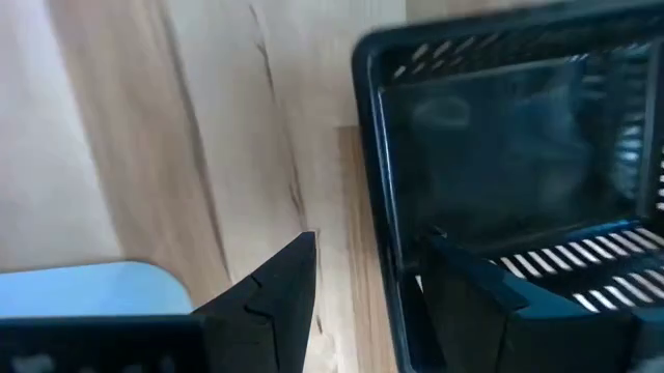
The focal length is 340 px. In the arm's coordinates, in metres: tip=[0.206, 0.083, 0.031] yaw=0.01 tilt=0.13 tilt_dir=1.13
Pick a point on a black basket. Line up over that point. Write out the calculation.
Black basket: at (510, 98)
Going straight down, the gripper lands at: (354, 204)
Offset right in the picture ≈ 0.068 m
Offset up in the picture ≈ 0.047 m
Picture right, in the arm's axes = (cos(yaw), sin(yaw)) = (cos(0.01), sin(0.01)) = (1.000, 0.010)
Picture up, in the arm's axes = (-sin(yaw), cos(yaw)) = (-0.010, 1.000)
Move = offset right × picture right + offset up × picture up = 0.068 × (1.000, 0.010) + 0.047 × (-0.010, 1.000) = (0.068, 0.048) m
Target = tip + move = (0.206, 0.083) + (0.068, 0.048) = (0.274, 0.131) m
Distance to move = √(0.068² + 0.048²) = 0.083 m
Already lined up (within 0.02 m)? 0.083 ≥ 0.02, so no
